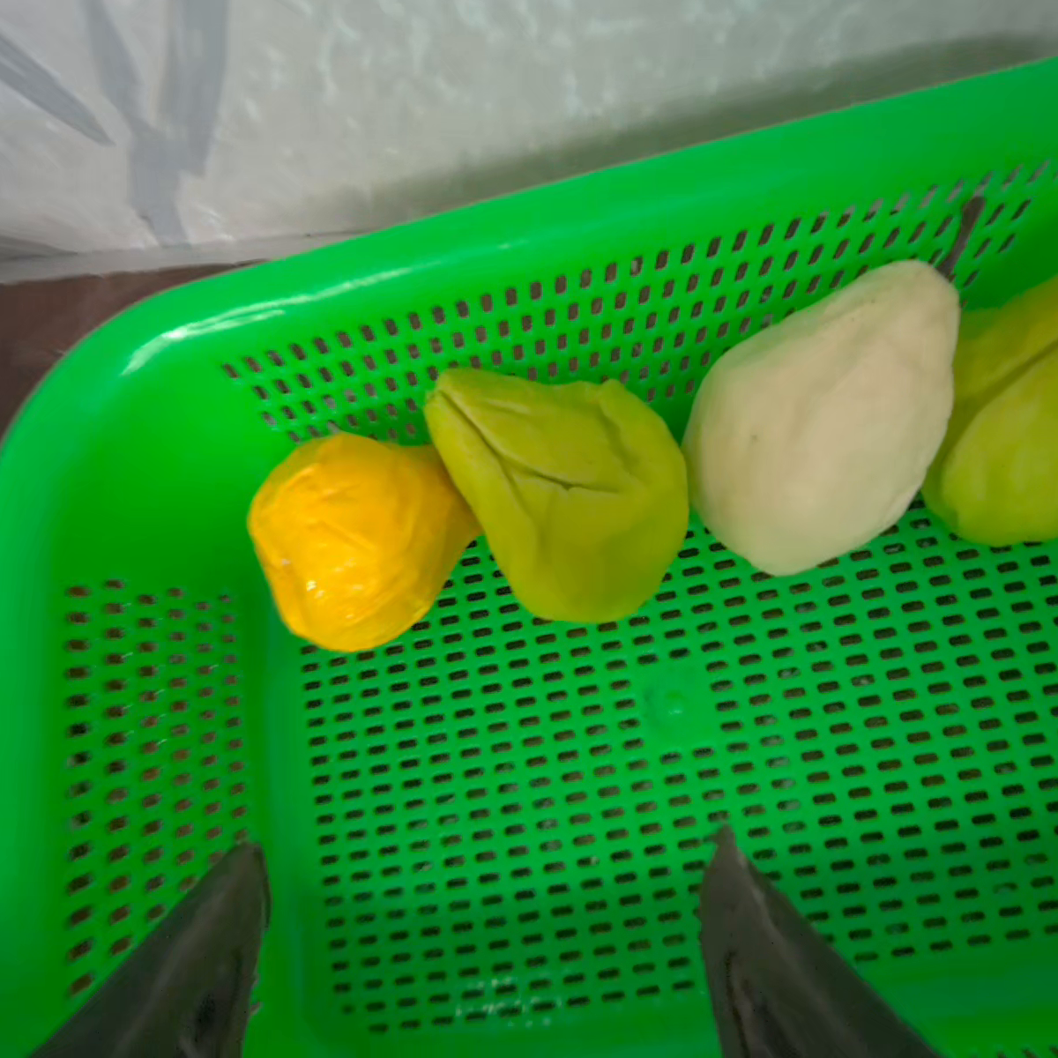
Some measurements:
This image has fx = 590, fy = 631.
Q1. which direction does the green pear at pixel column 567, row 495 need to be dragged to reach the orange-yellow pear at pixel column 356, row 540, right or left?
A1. left

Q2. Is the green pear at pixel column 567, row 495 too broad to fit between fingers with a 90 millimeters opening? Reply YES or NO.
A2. NO

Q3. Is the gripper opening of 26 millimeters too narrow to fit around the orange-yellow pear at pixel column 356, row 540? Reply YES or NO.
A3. YES

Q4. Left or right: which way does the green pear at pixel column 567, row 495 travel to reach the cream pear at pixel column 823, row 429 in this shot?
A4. right

